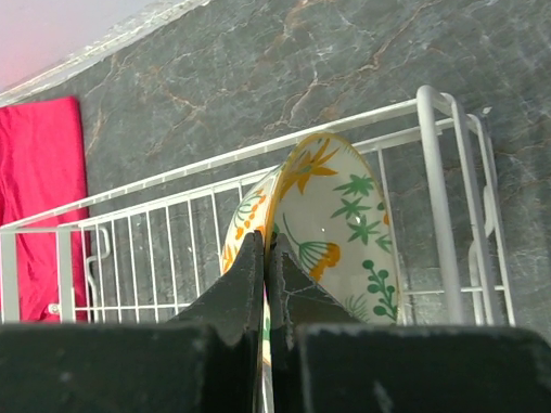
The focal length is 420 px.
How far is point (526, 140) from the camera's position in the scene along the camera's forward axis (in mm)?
239

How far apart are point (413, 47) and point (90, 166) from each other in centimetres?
37.8

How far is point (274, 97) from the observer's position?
0.340 m

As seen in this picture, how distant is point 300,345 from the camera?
40 millimetres

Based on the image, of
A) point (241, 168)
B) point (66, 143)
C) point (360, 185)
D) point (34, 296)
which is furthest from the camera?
point (34, 296)

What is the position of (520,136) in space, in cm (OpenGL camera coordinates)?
(14.0, 4.0, -24.1)

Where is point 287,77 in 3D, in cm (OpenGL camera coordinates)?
(1.0, 10.2, -33.2)

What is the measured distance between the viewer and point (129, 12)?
0.402 m

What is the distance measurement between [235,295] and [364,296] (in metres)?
0.133

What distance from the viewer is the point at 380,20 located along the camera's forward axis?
0.288m

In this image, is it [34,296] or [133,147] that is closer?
[133,147]

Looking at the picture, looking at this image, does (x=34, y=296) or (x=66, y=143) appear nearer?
(x=66, y=143)

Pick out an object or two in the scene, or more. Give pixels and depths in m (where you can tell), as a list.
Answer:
- floral orange-and-green bowl (346,226): 0.206 m
- red cloth (29,198): 0.558 m
- white wire dish rack (448,198)

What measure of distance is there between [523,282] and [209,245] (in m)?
0.244

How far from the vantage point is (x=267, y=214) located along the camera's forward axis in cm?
14.7

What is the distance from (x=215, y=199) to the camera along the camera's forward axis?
37.5 centimetres

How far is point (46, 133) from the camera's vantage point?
533mm

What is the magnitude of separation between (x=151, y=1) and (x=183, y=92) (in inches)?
3.40
